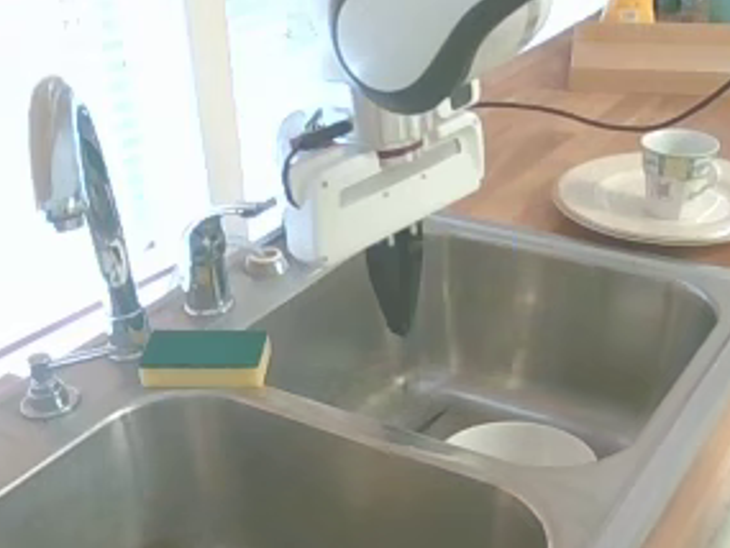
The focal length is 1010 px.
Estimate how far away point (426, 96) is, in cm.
61.9
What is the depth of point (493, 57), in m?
0.65
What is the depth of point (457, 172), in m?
0.84
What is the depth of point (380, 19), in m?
0.59
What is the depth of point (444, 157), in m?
0.82
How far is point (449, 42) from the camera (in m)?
0.59
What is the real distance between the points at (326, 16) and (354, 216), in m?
0.14
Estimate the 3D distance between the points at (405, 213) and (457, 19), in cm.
23.7
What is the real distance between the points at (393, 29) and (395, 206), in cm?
21.3
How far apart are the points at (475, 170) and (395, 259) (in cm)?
10.7
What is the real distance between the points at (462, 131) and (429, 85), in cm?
21.9
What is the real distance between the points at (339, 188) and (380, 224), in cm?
5.3
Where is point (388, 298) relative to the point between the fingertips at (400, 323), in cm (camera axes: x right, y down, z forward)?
-1.1, -2.0, -2.4
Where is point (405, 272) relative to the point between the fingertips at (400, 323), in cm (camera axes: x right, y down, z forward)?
0.4, -4.0, -3.2
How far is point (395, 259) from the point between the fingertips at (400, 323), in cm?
6.8
